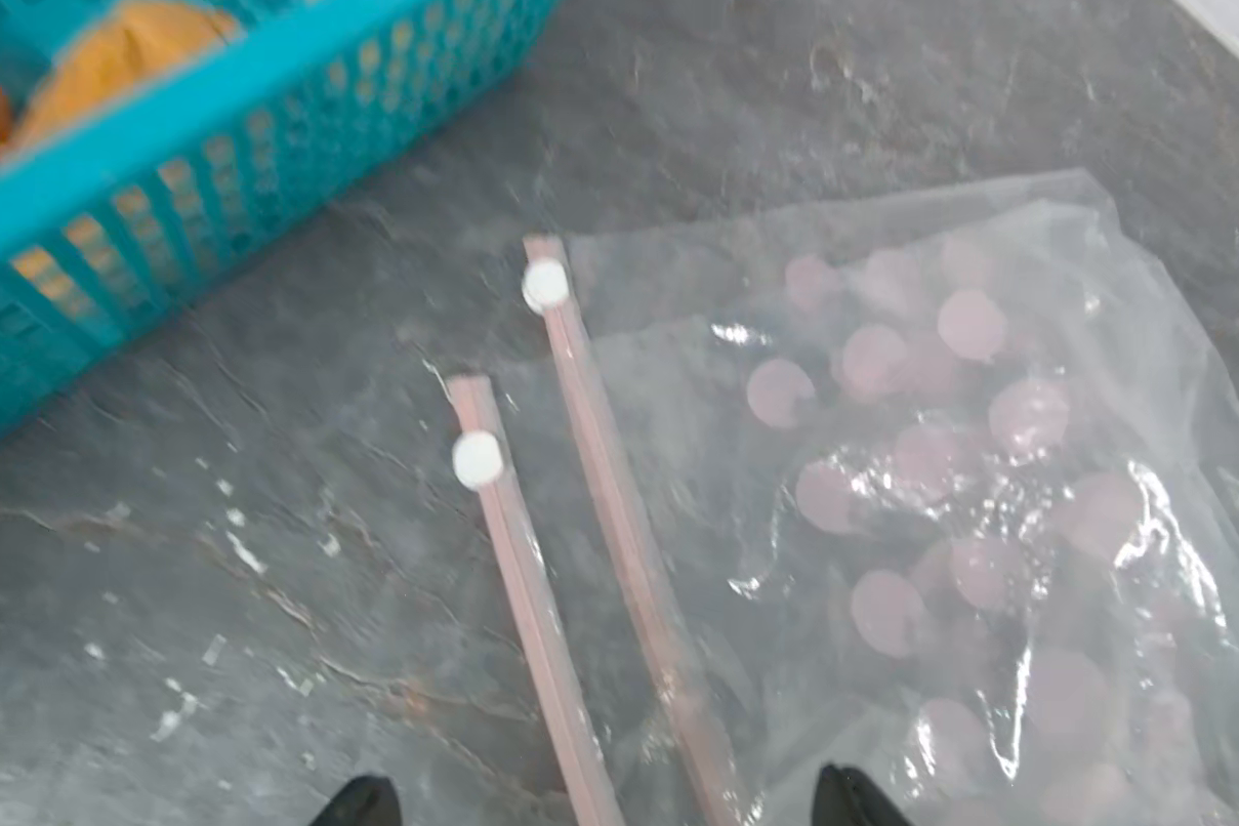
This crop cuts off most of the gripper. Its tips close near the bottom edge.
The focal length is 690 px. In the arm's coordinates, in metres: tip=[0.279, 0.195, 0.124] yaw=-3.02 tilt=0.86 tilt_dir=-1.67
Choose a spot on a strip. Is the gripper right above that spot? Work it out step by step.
Strip: at (546, 652)
Going straight down, the gripper lands at: (510, 749)
Gap right in the image ≈ 0.009 m
Gap up in the image ≈ 0.025 m
Image right, in the arm's axes = (cos(yaw), sin(yaw)) = (cos(-3.02), sin(-3.02)) = (-0.993, -0.121)
Image up, in the arm's axes = (-sin(yaw), cos(yaw)) = (0.121, -0.993)
Move = gap right × image right + gap up × image up = 0.009 × (-0.993, -0.121) + 0.025 × (0.121, -0.993) = (-0.006, -0.026) m
Target = tip + move = (0.279, 0.195) + (-0.006, -0.026) = (0.273, 0.169) m
Distance to move = √((-0.006)² + (-0.026)²) = 0.027 m
Lined up (within 0.02 m)? 0.027 ≥ 0.02, so no
